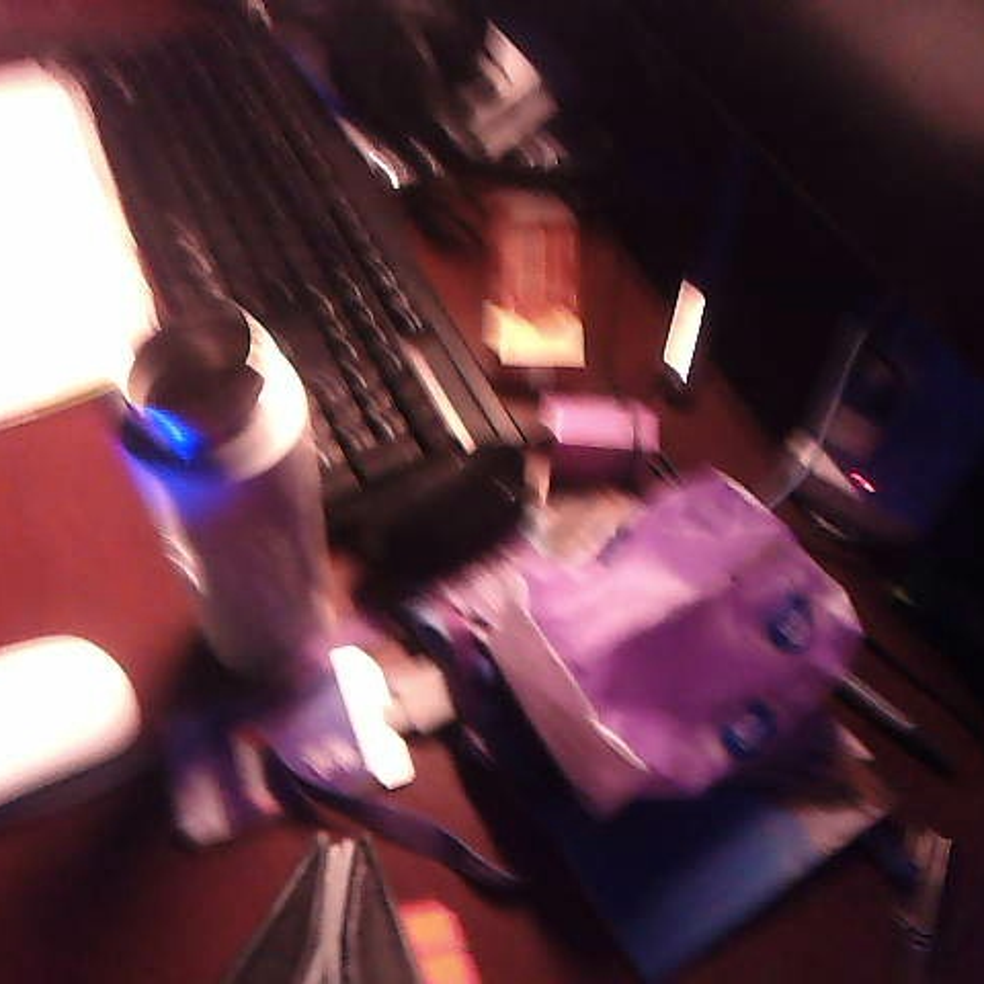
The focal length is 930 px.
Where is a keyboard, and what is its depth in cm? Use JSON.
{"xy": [255, 206], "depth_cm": 60.8}
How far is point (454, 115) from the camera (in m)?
0.609
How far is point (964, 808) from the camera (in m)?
0.433
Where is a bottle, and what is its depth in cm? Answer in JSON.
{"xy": [218, 431], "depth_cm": 31.0}
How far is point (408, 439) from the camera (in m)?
0.505
